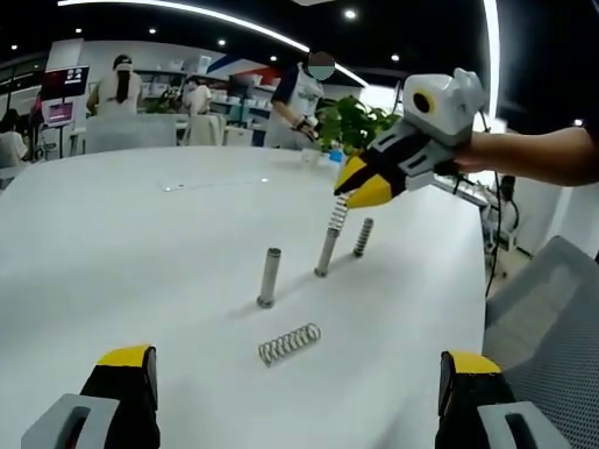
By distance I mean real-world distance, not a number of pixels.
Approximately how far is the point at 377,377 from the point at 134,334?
19.7cm

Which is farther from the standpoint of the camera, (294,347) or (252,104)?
(252,104)

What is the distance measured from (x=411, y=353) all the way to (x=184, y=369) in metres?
0.194

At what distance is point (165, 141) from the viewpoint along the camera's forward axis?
1.046m

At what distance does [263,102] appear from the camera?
14.377ft

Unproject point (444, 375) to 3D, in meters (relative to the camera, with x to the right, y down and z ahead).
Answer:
(0.067, 0.068, 0.082)

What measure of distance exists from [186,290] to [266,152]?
41.70 inches

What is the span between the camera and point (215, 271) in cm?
25.0

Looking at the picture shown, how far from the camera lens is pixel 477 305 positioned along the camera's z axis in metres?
0.280

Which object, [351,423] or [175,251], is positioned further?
[175,251]

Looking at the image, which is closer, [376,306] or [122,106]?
[376,306]

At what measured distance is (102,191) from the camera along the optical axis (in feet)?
1.255

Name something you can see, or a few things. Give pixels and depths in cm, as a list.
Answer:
- spring (339, 215): 25.6 cm

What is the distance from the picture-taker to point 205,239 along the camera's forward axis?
12.15 inches

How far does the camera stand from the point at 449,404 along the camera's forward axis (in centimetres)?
5.9

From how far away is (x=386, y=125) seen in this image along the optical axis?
0.800 m

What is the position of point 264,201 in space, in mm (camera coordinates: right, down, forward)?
(-70, -46, 492)

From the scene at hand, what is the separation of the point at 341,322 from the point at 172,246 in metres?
0.215
